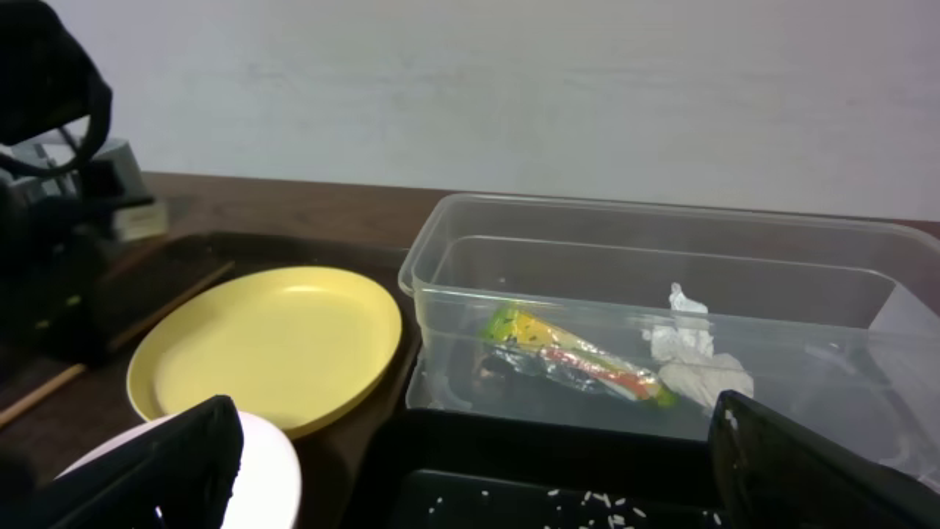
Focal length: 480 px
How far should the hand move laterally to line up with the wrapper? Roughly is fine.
5 cm to the right.
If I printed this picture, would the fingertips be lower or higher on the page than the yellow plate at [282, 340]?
Lower.
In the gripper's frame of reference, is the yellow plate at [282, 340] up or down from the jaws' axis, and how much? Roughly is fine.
13 cm down.
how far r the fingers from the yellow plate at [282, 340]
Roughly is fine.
31 cm.
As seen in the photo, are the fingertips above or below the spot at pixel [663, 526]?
Above.
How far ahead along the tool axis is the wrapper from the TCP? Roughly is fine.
16 cm.
